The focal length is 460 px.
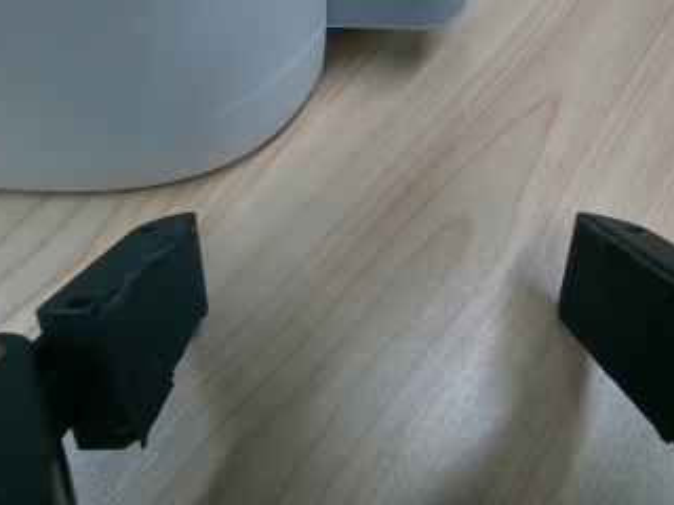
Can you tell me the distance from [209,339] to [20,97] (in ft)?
0.20

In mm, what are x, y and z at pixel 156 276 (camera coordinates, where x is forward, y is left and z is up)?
(77, 30, -4)

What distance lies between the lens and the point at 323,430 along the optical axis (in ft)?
0.30

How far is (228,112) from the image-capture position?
4.00 inches

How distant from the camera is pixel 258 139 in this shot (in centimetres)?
11.4

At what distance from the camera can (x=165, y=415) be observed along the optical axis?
0.304 ft

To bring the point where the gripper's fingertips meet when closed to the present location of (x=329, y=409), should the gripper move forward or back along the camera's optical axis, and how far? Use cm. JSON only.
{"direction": "back", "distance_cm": 2.0}

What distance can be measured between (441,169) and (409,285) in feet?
0.11

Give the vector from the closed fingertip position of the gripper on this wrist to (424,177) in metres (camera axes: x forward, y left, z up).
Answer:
(0.003, -0.008, 0.025)

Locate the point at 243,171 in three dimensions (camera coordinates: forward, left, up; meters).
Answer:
(0.117, 0.024, 0.021)

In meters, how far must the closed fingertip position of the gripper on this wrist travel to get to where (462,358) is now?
0.03

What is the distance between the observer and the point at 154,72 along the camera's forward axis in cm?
8.7

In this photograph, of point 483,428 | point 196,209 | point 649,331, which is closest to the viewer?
point 649,331

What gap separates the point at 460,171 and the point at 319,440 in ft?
0.24

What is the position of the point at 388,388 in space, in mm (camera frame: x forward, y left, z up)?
(94, -11, -28)

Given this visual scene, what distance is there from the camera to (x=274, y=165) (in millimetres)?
118

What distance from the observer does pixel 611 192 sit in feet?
0.37

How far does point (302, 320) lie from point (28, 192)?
0.254 feet

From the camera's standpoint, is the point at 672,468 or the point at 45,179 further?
the point at 45,179

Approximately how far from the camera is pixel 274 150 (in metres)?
0.12

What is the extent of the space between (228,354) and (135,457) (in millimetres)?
26

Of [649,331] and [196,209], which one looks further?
[196,209]

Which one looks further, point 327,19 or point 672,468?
point 327,19

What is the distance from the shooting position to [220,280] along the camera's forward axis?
0.10 metres

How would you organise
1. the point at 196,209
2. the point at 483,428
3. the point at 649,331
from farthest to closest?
the point at 196,209
the point at 483,428
the point at 649,331

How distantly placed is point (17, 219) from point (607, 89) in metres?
0.16

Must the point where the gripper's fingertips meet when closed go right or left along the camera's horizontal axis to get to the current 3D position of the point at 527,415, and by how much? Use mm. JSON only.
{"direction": "right", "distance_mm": 25}
